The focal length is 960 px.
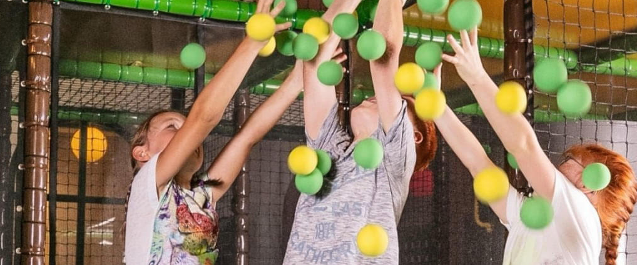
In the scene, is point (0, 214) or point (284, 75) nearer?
point (0, 214)

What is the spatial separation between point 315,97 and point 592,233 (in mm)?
817

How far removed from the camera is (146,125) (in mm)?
2976

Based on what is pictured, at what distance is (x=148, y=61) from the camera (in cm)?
352

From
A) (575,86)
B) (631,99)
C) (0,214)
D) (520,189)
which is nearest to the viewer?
(575,86)

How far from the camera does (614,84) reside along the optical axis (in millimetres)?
4664

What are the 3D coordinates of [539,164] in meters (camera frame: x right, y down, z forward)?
(0.49, 0.07, 2.24)

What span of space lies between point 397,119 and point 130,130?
1.31 m

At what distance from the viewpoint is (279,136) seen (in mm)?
3827

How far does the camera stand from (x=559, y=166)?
101 inches

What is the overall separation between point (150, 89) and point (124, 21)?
0.28 m

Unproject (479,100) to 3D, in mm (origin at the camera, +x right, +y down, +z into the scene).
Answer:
(380, -76, 2343)

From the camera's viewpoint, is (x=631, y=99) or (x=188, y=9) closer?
(x=188, y=9)

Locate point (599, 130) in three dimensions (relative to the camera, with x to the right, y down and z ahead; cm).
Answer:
(127, -1, 455)

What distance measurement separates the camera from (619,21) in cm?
387

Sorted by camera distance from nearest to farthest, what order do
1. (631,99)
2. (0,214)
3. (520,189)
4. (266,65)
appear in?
(520,189) < (0,214) < (266,65) < (631,99)

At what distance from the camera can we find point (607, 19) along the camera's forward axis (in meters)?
3.77

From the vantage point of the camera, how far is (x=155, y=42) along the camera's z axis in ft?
11.5

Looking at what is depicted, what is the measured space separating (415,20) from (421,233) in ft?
2.86

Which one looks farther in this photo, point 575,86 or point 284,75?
point 284,75

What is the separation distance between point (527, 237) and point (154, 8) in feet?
5.53

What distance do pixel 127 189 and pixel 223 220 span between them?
40cm

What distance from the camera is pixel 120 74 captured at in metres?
3.46
